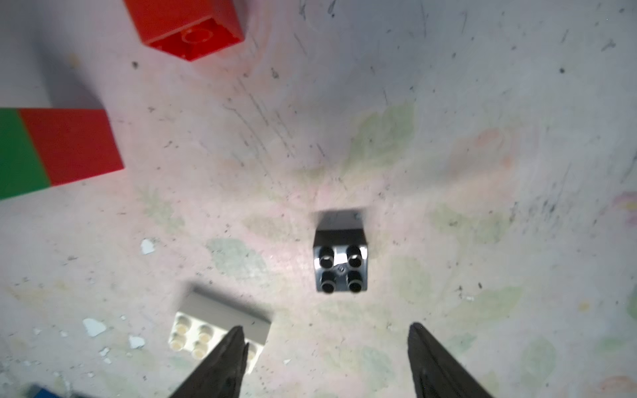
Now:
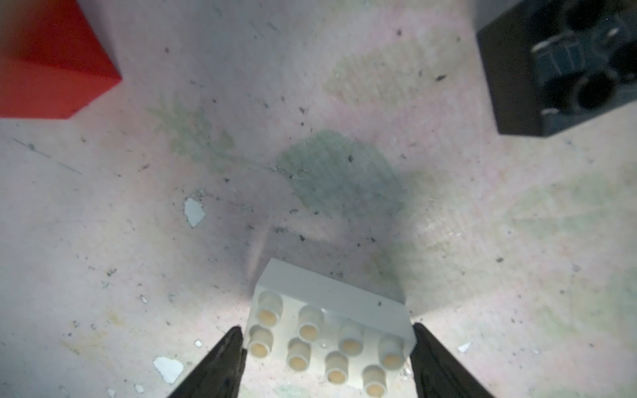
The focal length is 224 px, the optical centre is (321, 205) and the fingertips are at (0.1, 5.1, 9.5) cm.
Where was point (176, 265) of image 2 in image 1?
[124, 269]
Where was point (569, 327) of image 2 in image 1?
[337, 364]
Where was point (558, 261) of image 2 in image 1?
[336, 333]
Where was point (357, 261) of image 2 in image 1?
[239, 303]
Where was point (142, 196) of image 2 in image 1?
[114, 226]
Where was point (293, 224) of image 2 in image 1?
[207, 273]
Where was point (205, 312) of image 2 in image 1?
[135, 301]
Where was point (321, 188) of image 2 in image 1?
[228, 262]
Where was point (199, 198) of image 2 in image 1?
[153, 241]
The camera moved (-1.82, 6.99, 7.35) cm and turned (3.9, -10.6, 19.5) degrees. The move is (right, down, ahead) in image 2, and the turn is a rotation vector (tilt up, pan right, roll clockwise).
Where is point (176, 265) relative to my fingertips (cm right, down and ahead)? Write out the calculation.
Same point in image 1: (124, 269)
Lens distortion: small
With the camera's turn undone = (124, 269) rotated by (-3.9, 10.6, -19.5) degrees = (213, 327)
Shift in y = 327 - 265 = 62 px
Pixels from centre = 327 - 205 = 122 px
Depth = (focal length × move down - pixels from centre × move ahead) / shift = (224 × 6.99 - 122 × 7.35) / 62 = (1565.76 - 896.7) / 62 = 669.06 / 62 = 10.8 cm
Right of the camera ≈ -7.0 cm
Down from the camera ≈ 2.7 cm
From the fingertips = (right, down, depth) - fingertips = (-7.0, 2.7, 10.8) - (0.1, 5.1, 9.5) = (-7.1, -2.4, 1.3) cm
If I closed now, would that point be between the fingertips? no
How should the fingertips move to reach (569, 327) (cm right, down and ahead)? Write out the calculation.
Same point in image 1: (337, 364)
Lens distortion: small, but non-square pixels can throw off triangulation
Depth by eye ≈ 9.5 cm
Right of the camera ≈ 10.6 cm
Down from the camera ≈ 4.8 cm
From the fingertips = (right, down, depth) - fingertips = (10.6, 4.8, 9.5) - (0.1, 5.1, 9.5) = (10.5, -0.3, 0.0) cm
If I closed now, would that point be between the fingertips? no
